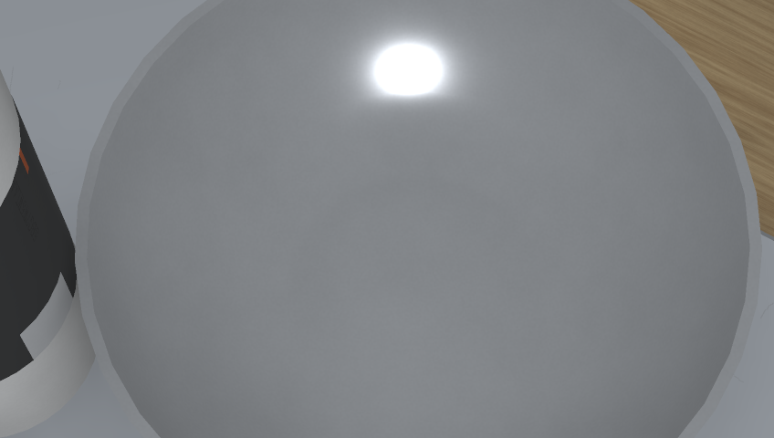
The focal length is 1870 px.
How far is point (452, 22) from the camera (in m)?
0.511
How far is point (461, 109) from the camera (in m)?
0.519
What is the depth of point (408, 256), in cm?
50.8
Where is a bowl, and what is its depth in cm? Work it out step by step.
Position in the image: (418, 225)
Endpoints: (77, 219), (758, 219)
Span in the image = 758 - 77 = 681 px
True span ≈ 16.9 cm
Distance = focal length × true span / span in the image = 1870 × 16.9 / 681 = 46.4 cm
